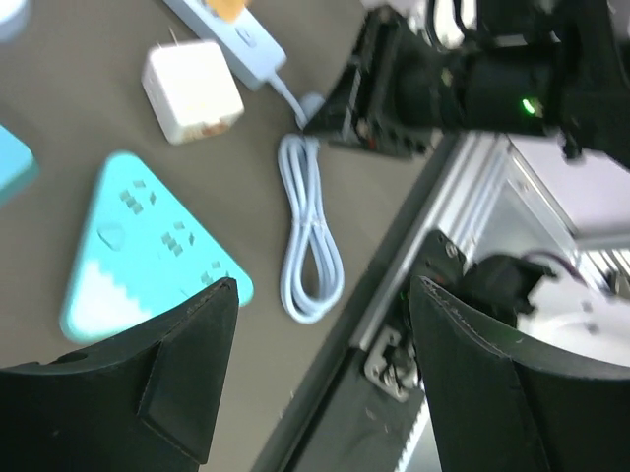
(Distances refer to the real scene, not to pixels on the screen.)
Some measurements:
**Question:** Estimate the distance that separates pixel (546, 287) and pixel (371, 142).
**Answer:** 19.3 centimetres

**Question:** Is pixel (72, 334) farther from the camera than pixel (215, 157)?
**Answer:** no

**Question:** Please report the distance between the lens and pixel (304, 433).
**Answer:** 37.2 centimetres

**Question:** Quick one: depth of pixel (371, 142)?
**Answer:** 29.1 centimetres

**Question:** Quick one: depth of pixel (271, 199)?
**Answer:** 37.3 centimetres

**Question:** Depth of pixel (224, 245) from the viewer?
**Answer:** 34.6 centimetres

